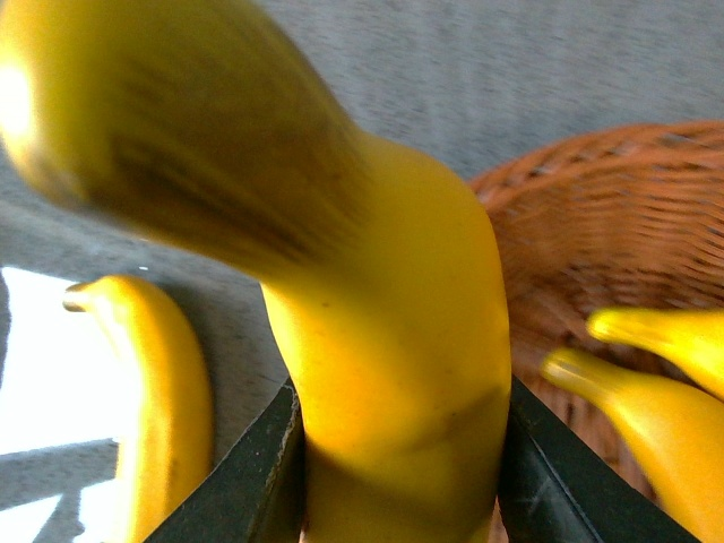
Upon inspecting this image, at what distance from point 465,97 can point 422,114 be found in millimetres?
24

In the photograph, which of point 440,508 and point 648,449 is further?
point 648,449

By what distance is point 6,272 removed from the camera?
30.8 cm

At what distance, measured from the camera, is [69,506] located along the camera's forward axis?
0.255m

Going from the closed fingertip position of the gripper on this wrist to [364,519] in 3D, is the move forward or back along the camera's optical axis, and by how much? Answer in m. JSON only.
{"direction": "back", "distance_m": 0.026}

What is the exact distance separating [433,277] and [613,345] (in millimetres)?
151

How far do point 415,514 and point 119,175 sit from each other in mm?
66

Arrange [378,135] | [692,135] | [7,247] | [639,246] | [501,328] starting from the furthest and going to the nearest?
[7,247] → [378,135] → [639,246] → [692,135] → [501,328]

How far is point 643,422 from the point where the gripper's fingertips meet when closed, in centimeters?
10.9

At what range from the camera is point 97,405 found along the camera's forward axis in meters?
0.265

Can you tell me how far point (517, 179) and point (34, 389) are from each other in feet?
1.003

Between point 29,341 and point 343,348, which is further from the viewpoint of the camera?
point 29,341

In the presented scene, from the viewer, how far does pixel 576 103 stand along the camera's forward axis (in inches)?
8.87

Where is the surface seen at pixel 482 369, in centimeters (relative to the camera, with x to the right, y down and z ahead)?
(1.9, 1.4, 7.0)

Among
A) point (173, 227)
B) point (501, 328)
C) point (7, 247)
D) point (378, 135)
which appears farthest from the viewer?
point (7, 247)

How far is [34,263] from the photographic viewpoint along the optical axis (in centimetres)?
30.2

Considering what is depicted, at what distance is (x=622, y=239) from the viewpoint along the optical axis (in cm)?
18.0

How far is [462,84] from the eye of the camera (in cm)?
24.6

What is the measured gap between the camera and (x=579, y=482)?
0.213ft

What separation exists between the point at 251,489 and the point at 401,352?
29 mm

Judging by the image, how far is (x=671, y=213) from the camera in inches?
6.53

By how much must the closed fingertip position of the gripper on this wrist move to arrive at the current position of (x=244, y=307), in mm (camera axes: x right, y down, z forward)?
(-73, -5, 151)

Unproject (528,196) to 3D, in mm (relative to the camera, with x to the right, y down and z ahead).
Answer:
(59, -29, 159)

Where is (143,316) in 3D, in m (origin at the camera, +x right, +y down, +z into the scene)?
(-0.112, 0.020, 0.229)

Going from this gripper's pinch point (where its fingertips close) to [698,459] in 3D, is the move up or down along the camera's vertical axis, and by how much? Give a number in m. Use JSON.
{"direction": "down", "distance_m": 0.037}

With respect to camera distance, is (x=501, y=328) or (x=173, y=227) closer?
(x=173, y=227)
